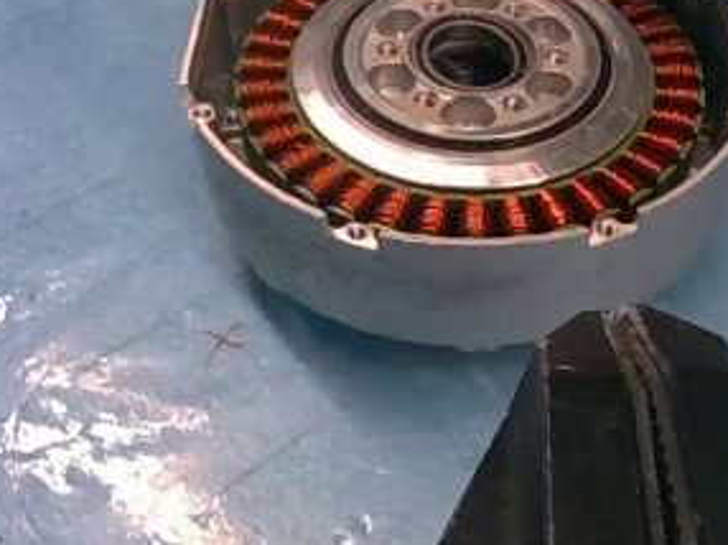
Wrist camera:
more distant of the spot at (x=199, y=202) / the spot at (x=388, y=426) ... The spot at (x=199, y=202).
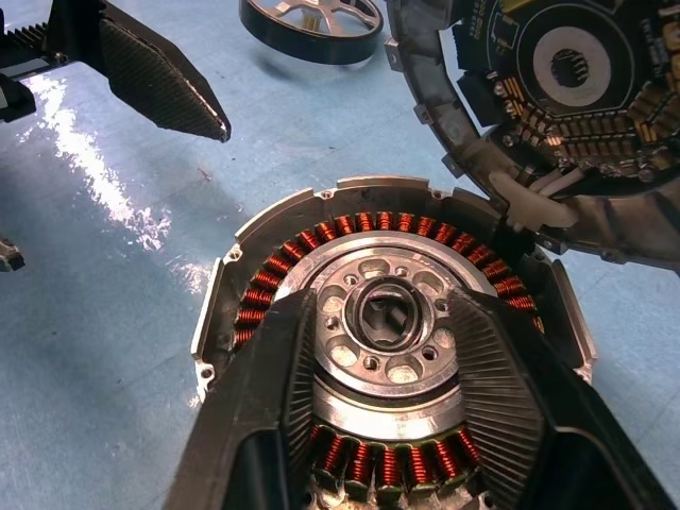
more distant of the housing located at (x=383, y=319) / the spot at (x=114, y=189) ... The spot at (x=114, y=189).
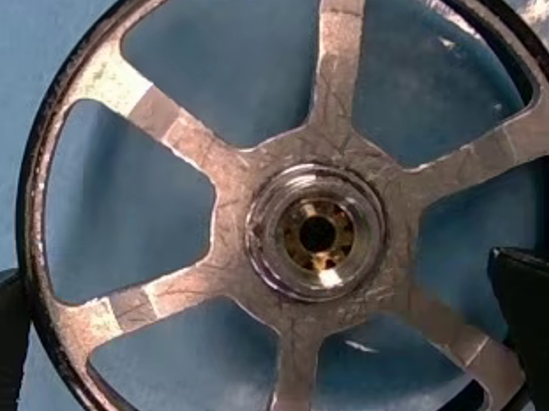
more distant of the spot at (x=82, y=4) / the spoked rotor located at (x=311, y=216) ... The spot at (x=82, y=4).
